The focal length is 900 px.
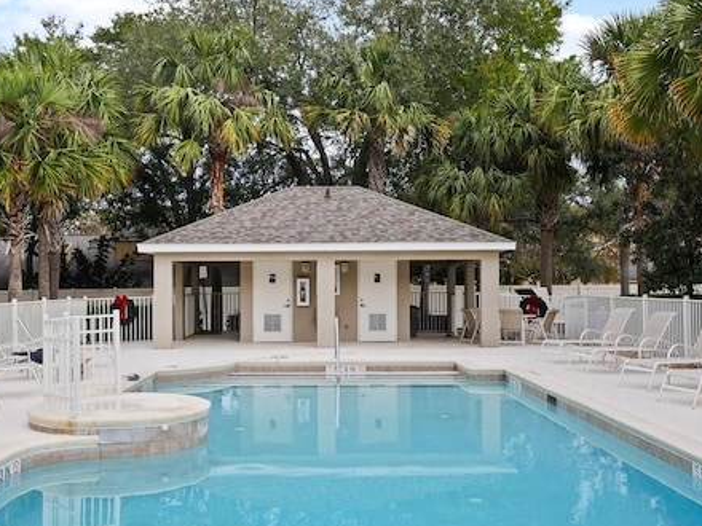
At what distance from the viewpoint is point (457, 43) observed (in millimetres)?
33448

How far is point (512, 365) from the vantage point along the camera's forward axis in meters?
16.9

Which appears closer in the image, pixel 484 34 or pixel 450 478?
pixel 450 478

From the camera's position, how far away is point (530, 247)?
141ft

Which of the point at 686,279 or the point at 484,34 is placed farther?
the point at 484,34

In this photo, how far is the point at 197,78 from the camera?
26.9 metres

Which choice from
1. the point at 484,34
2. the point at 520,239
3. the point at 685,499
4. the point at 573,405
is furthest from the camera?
the point at 520,239

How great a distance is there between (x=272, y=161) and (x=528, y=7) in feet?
39.1

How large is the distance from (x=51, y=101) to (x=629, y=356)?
513 inches

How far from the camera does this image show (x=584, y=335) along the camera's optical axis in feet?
64.0

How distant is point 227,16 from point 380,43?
6256 mm

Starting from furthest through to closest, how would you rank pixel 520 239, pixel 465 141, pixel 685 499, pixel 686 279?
1. pixel 520 239
2. pixel 465 141
3. pixel 686 279
4. pixel 685 499

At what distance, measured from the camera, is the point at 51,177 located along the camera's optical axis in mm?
19193

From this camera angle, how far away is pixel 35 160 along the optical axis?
1935 cm

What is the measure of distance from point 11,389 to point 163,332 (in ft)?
23.2

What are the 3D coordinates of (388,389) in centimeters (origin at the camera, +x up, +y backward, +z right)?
(-223, -1586, 65)

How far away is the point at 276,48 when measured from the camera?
1225 inches

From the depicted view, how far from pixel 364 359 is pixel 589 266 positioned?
29809 mm

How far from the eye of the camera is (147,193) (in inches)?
1316

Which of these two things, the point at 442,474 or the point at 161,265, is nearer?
the point at 442,474

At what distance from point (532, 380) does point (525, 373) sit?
74 cm

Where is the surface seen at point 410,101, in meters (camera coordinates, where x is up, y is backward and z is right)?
(5.43, -30.06, 2.00)

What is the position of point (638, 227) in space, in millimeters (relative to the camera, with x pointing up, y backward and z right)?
(979, -24654, 7793)
